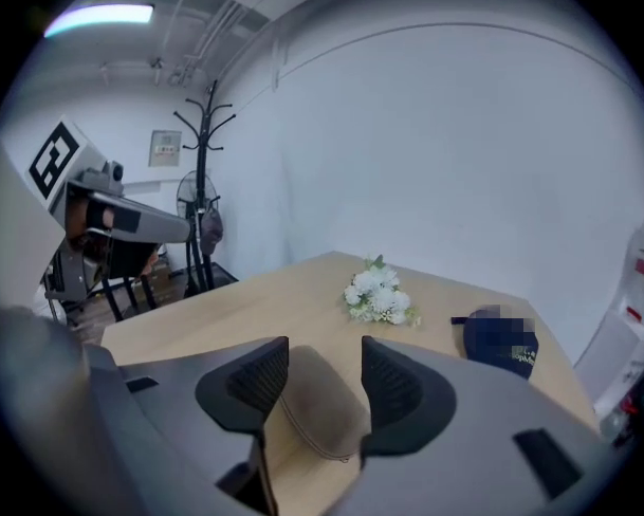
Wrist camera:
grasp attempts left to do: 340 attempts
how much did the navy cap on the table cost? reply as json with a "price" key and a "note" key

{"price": null, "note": "can't tell the price from the photo"}

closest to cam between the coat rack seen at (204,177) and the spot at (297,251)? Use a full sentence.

Between the coat rack seen at (204,177) and the spot at (297,251), the one closer to the camera is the coat rack seen at (204,177).

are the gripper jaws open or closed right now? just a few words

they're open

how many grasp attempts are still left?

there are 340 attempts left to do.

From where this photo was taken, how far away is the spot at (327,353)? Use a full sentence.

The estimated depth of the spot at (327,353) from the camera is 28.2 cm.

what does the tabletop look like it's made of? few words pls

light wood or wood laminate

